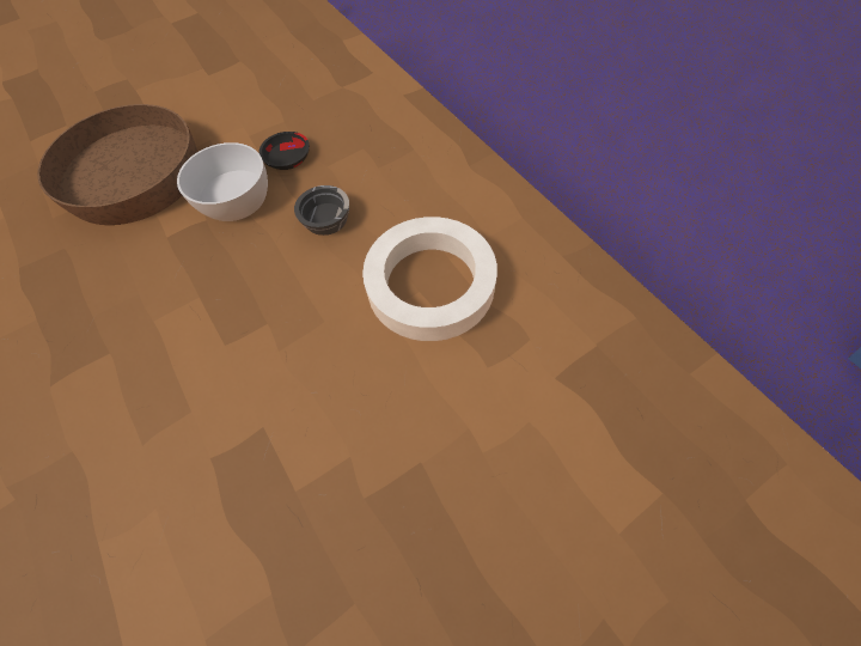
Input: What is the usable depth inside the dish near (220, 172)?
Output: Approximately 28 mm.
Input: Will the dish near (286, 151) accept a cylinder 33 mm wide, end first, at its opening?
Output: Yes.
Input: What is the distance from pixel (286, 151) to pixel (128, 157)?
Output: Approximately 166 mm.
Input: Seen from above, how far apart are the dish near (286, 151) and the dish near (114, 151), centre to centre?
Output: Approximately 162 mm.
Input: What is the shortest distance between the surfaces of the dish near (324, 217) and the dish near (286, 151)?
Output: Approximately 50 mm.
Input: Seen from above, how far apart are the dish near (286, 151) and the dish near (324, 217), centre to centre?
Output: Approximately 102 mm.
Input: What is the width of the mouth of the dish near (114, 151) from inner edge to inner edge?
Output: Approximately 142 mm.
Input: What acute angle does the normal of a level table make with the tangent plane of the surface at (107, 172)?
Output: Approximately 90 degrees.
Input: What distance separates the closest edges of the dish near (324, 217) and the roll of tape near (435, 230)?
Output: Approximately 46 mm.
